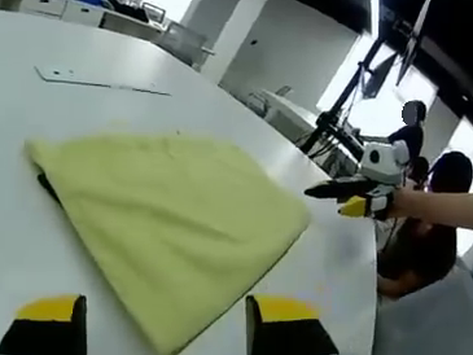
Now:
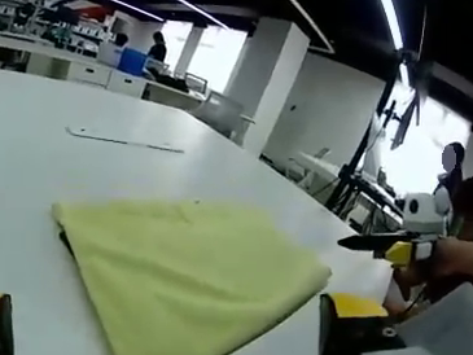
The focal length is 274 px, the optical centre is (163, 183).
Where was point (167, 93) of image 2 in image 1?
[125, 23]
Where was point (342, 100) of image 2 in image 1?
[306, 41]
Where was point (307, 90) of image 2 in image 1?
[270, 27]
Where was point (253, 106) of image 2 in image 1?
[213, 39]
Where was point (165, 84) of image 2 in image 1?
[123, 14]
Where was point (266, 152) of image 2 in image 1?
[223, 83]
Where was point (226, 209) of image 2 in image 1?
[235, 172]
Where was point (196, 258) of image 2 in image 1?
[231, 250]
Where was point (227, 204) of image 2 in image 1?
[233, 164]
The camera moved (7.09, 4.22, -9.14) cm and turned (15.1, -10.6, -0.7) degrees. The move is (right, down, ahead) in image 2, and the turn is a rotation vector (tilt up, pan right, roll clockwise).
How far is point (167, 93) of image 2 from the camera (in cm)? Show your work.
Match in image 1: (125, 23)
Lens distortion: too large to triangulate
Depth ≈ 289.3 cm
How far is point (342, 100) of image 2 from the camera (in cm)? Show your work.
Match in image 1: (306, 41)
Lens distortion: too large to triangulate
Depth ≈ 407.3 cm
